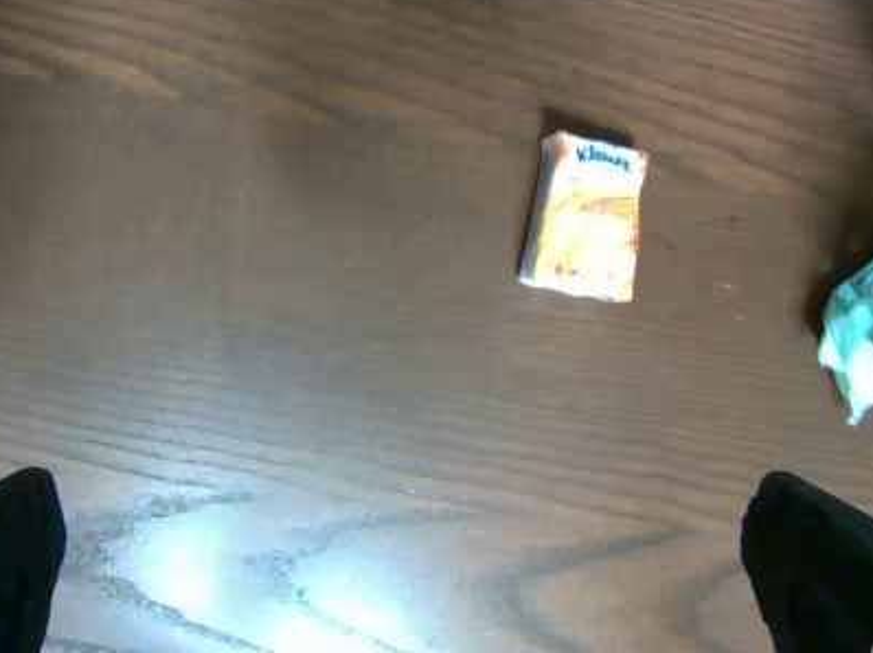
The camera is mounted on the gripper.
Input: left or right of the jaws: the wipes pack at (x=863, y=323)
Output: right
Input: What distance is the wipes pack at (x=863, y=323) from the camera at? Report lengths in centimeters.
Output: 35.6
Input: The gripper needs to line up with the tissue pack at (x=586, y=218); what side-to-side move does that take? Report lengths in centimeters. Count right as positive.
Output: 8.6
